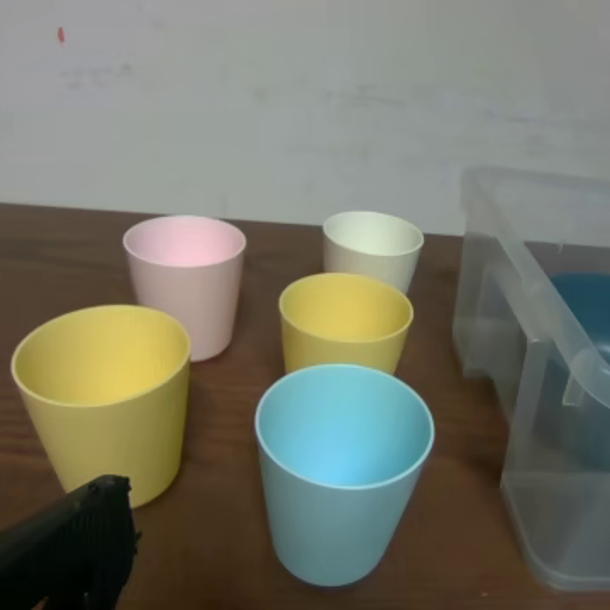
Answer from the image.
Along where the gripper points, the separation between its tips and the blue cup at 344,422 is 15.2 cm.
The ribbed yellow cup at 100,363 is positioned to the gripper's left.
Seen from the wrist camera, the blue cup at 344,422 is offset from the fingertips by 2.0 cm left.
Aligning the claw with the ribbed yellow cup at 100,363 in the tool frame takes 15.1 cm left and 8.4 cm down.
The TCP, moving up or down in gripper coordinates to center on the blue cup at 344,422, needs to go 10.2 cm down.
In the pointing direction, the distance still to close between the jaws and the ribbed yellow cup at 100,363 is 17.8 cm.
